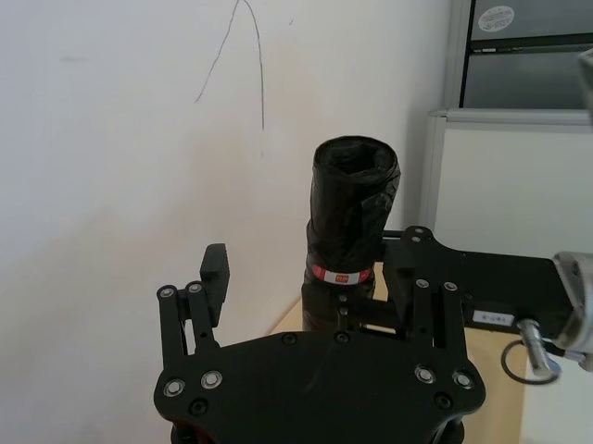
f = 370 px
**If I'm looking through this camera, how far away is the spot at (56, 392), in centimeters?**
About 22.8 cm.

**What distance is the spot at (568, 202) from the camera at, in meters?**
Around 0.603 m.

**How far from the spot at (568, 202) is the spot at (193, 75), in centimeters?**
63.4 cm or so.

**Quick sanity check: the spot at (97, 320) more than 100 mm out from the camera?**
Yes

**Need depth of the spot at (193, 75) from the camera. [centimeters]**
Approximately 26.5 cm.

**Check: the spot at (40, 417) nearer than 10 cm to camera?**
No

